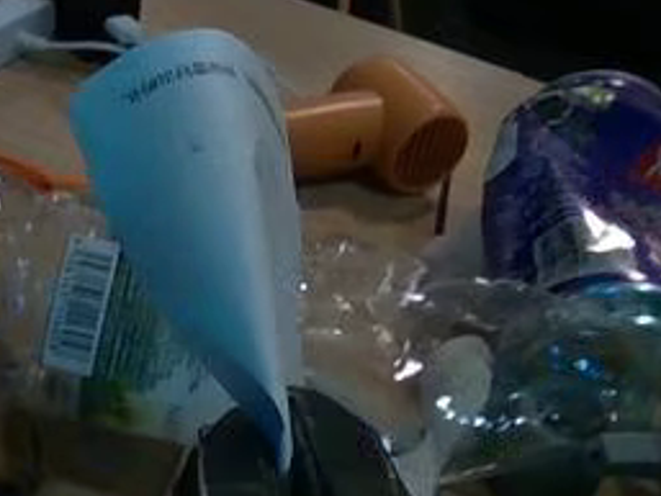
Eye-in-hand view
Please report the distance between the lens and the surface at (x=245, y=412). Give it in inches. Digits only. 3.9
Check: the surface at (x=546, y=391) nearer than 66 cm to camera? yes
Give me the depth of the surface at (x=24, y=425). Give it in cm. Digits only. 26.5
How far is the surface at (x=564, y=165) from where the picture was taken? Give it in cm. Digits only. 34.0
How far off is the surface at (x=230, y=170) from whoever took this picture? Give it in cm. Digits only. 11.1
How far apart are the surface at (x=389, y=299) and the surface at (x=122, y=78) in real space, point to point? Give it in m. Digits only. 0.168
